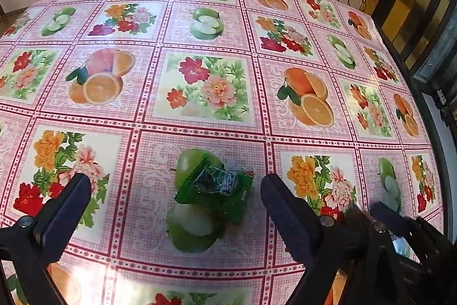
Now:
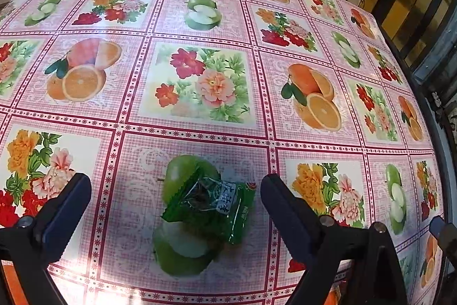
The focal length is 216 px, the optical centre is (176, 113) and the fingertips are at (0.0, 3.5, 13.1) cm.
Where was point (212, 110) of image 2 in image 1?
[216, 110]
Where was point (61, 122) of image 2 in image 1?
[84, 123]
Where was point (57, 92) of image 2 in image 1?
[78, 97]
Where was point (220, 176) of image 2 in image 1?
[223, 166]
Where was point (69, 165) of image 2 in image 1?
[93, 159]
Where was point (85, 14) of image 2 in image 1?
[99, 25]
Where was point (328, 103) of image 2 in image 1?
[321, 102]
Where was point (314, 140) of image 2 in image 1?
[307, 135]
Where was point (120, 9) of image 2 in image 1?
[132, 20]
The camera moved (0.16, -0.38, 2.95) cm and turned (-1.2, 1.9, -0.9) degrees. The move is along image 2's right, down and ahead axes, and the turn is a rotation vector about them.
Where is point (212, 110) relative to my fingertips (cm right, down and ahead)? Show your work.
Match in image 1: (216, 110)
Lens distortion: small
Corrected for the turn = (216, 110) rotated by (1.2, -1.9, 0.9) degrees = (209, 106)
Disparity in y = 106 - 110 = -4 px, too small to triangulate
Estimated depth: about 18.1 cm
Right of the camera = (x - centre x) * depth / focal length = (212 - 176) * 18.1 / 216 = 3.0 cm
Down from the camera = (y - centre y) * depth / focal length = (110 - 113) * 18.1 / 216 = -0.3 cm
Offset = (right, down, depth) - fingertips = (3.0, -0.3, 18.1) - (0.0, 3.5, 13.1) = (3.0, -3.8, 5.0) cm
Between the fingers? no
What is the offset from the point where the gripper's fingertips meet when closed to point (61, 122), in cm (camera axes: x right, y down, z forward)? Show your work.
Match in image 1: (84, 123)
Lens distortion: too large to triangulate
Estimated depth: about 16.7 cm
Right of the camera: about -9.9 cm
Down from the camera: about 0.7 cm
Offset = (right, down, depth) - fingertips = (-9.9, 0.7, 16.7) - (0.0, 3.5, 13.1) = (-9.9, -2.8, 3.6) cm
Between the fingers? no
